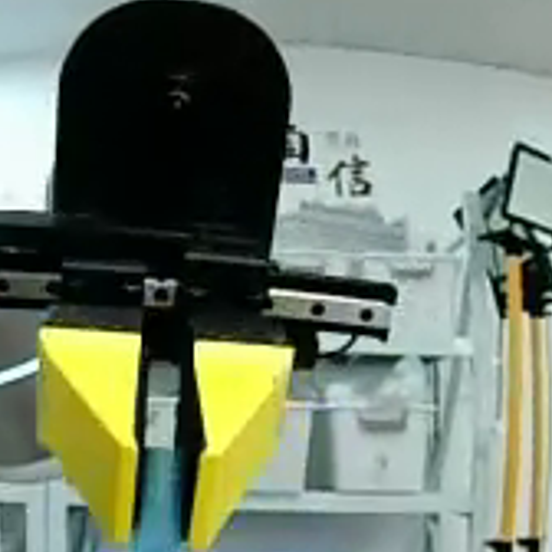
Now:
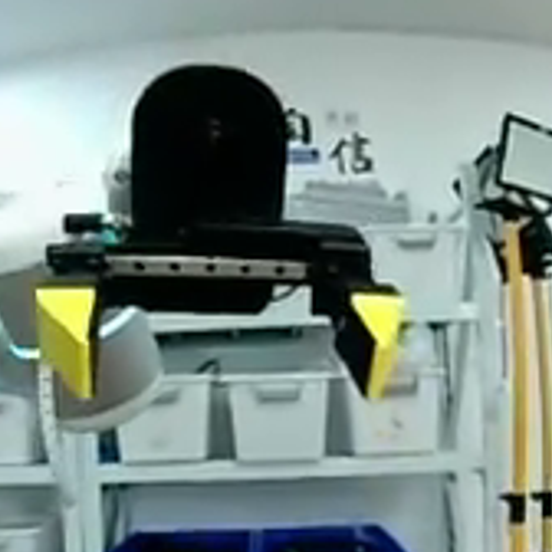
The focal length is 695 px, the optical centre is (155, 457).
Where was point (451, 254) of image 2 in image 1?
[448, 286]
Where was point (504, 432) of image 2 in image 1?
[493, 475]
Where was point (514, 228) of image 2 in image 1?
[516, 262]
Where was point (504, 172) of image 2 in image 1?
[510, 203]
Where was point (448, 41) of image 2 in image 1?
[458, 66]
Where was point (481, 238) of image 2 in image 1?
[480, 271]
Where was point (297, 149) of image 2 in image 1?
[293, 168]
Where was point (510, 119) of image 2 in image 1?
[520, 149]
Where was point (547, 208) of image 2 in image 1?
[551, 244]
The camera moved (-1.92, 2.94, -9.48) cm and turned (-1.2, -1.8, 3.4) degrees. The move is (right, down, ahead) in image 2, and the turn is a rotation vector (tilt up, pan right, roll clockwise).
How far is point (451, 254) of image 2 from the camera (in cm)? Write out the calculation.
Same point in image 1: (448, 286)
Lens distortion: too large to triangulate
Depth by eye ≈ 180.4 cm
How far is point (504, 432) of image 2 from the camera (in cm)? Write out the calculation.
Same point in image 1: (493, 475)
Lens distortion: too large to triangulate
Depth by eye ≈ 179.5 cm
